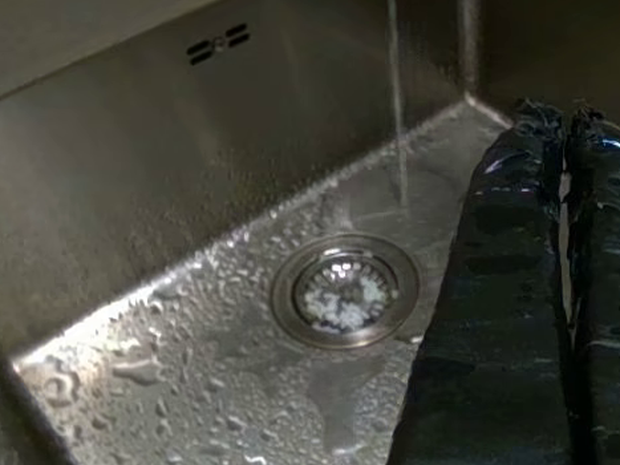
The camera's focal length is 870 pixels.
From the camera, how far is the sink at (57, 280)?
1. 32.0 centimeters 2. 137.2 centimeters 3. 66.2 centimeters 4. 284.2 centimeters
3

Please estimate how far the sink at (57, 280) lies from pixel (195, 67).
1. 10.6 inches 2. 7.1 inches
2

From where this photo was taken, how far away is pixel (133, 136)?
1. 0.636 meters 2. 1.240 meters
1

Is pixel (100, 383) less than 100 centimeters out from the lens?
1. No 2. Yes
2

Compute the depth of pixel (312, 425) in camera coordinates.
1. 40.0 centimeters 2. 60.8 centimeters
2

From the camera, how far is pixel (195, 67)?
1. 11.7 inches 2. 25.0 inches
2

